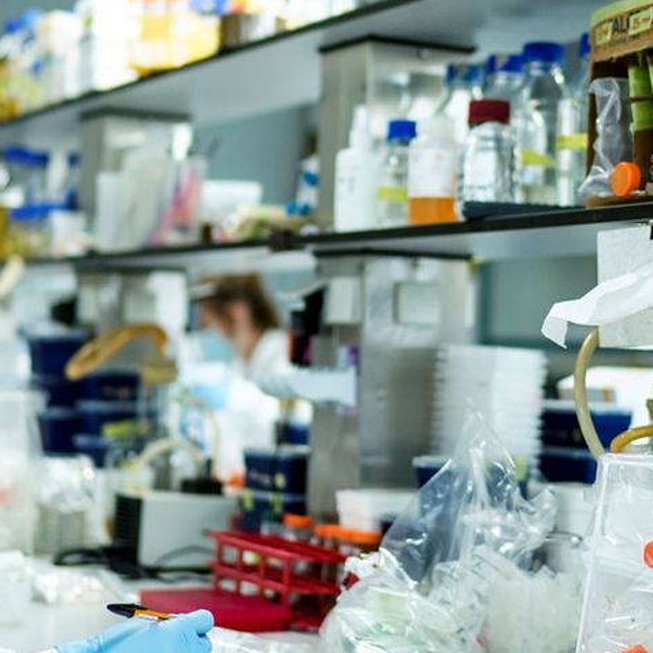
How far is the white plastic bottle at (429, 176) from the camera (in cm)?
232.8
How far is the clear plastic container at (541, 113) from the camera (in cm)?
233.8
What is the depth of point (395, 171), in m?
2.51
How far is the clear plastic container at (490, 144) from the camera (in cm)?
226.6
